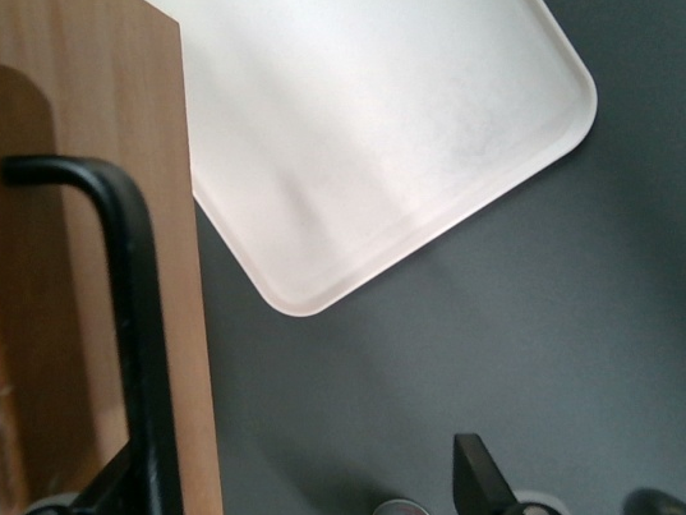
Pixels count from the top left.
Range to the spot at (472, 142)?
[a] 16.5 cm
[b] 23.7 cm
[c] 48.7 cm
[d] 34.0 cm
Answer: [d]
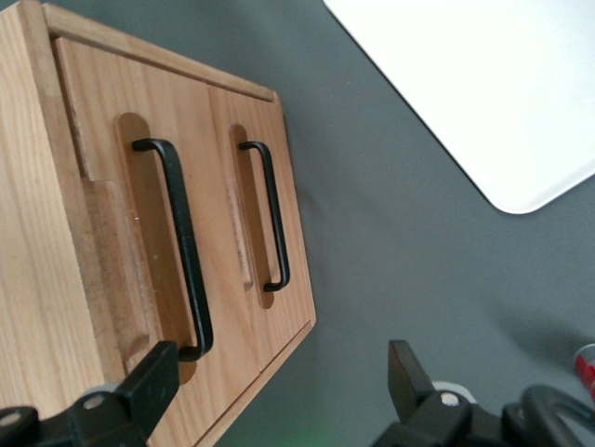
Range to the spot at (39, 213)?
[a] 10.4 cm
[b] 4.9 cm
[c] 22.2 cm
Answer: [c]
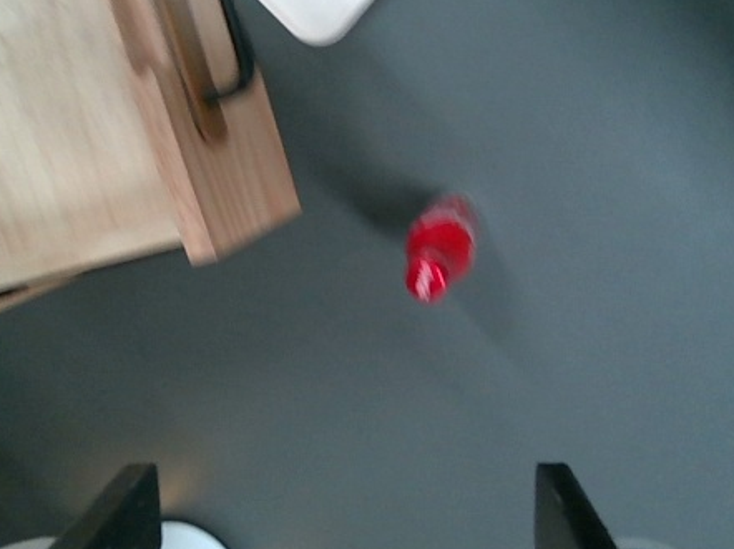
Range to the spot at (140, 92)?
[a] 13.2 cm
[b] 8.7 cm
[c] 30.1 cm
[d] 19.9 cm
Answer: [c]
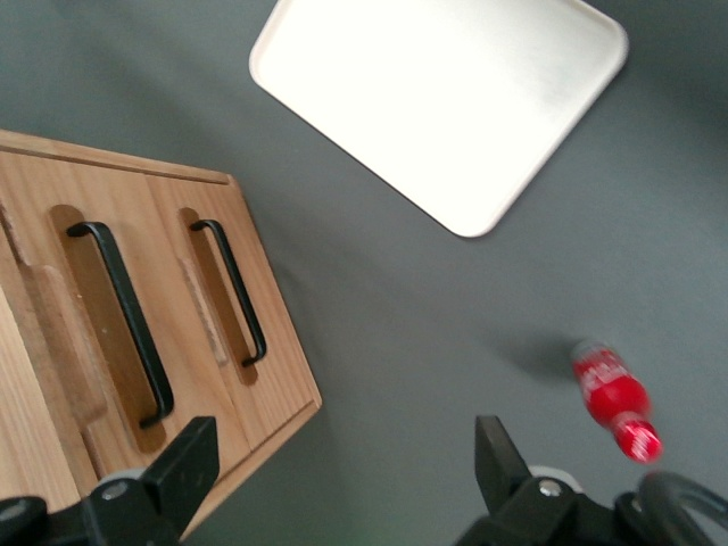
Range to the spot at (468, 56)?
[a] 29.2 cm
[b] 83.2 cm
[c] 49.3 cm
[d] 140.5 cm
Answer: [c]
